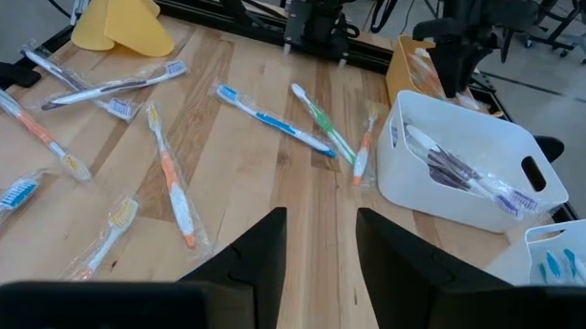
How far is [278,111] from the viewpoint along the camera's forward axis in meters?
0.448

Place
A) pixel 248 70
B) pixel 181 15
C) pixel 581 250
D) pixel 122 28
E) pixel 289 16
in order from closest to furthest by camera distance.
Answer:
pixel 581 250 → pixel 122 28 → pixel 248 70 → pixel 181 15 → pixel 289 16

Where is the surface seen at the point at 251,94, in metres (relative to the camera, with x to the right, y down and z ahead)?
(-0.061, -0.103, 0.459)

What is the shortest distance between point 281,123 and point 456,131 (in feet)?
0.810

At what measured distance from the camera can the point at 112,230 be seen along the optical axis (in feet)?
0.877

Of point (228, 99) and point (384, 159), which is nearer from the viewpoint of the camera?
point (384, 159)

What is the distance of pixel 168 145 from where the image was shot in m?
0.354

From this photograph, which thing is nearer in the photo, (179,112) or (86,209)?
(86,209)

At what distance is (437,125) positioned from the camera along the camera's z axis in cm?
43.2

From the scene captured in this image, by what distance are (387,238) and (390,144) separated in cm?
31.3

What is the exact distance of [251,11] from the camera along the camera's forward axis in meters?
0.594

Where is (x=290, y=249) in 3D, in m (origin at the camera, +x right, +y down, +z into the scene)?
(-0.002, 0.084, 0.306)

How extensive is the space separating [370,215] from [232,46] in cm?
51.0

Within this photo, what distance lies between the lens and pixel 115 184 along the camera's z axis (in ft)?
1.003

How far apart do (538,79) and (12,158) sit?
14.116 ft

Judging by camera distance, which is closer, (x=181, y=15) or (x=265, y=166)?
(x=265, y=166)

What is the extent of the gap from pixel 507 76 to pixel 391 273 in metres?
3.878

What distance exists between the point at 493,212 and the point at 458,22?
0.762 feet

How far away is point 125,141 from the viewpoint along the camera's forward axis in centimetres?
34.4

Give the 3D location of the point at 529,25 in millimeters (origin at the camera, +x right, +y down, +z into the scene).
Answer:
(299, -176, 391)

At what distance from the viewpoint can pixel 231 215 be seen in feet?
1.032

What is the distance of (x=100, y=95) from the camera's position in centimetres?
36.9

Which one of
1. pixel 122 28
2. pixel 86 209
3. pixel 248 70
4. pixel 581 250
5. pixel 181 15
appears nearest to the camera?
pixel 86 209
